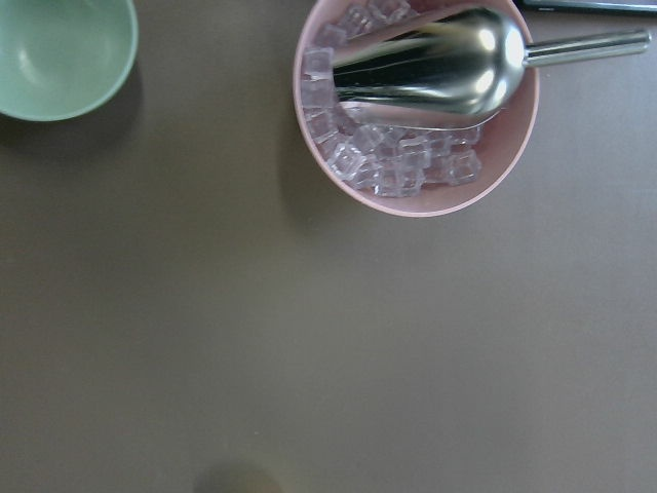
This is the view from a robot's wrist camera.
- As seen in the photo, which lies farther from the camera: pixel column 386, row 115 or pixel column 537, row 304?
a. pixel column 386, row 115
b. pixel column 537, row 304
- b. pixel column 537, row 304
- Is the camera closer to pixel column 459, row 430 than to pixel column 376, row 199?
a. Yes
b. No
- b. No
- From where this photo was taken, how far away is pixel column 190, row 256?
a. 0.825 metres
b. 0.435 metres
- b. 0.435 metres
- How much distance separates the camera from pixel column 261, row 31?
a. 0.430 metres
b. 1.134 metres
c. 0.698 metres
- a. 0.430 metres
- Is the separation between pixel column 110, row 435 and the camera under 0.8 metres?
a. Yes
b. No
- a. Yes
